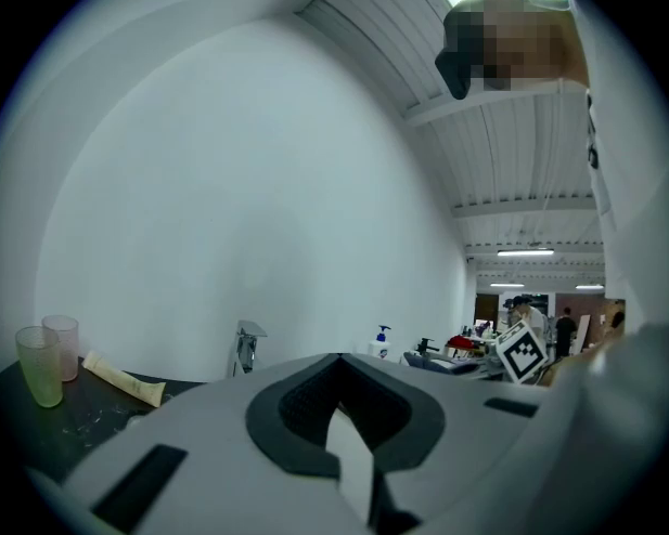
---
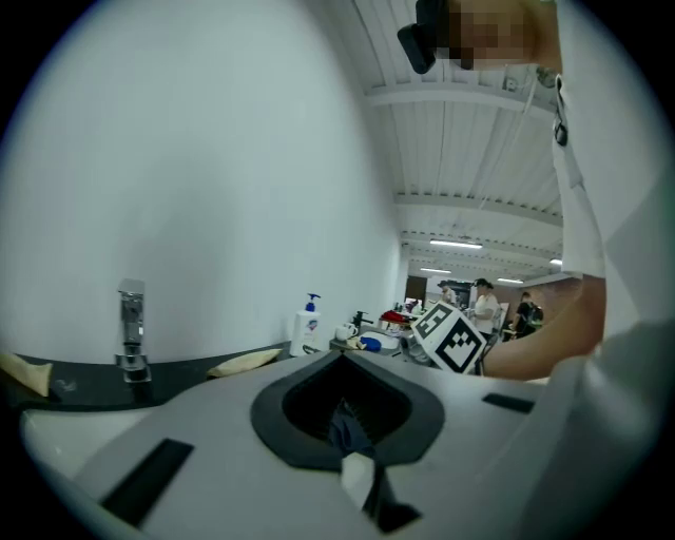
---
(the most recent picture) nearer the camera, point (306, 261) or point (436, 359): Point (436, 359).
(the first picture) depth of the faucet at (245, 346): 11 inches.
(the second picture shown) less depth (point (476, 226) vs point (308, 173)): Point (308, 173).
